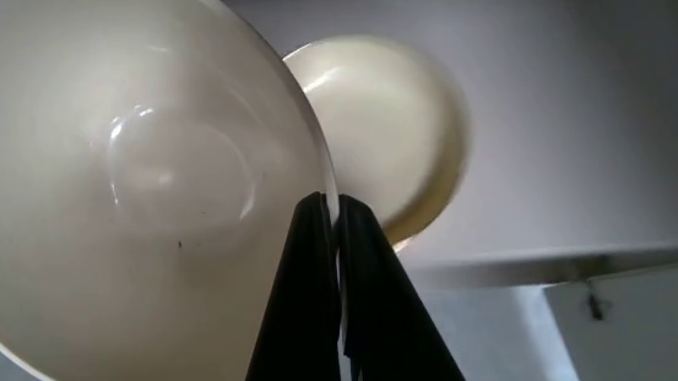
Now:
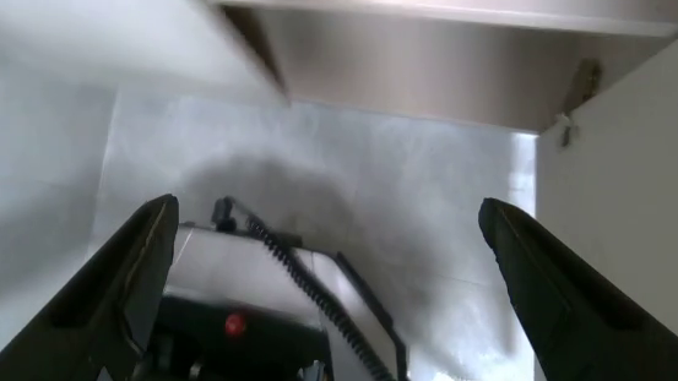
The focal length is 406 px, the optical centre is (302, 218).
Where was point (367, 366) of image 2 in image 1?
out of view
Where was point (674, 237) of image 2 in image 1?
out of view
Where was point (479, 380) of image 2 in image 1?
out of view
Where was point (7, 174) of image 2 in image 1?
out of view
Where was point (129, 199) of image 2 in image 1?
out of view
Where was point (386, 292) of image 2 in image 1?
out of view
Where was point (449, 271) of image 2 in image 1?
out of view
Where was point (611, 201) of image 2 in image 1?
out of view
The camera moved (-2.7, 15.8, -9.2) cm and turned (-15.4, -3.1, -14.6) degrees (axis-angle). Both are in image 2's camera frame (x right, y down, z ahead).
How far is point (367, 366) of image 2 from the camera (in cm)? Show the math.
Match in image 1: out of view, so can't triangulate
Depth: about 49.2 cm
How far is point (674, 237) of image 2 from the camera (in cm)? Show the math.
Match in image 1: out of view, so can't triangulate
Depth: about 26.4 cm
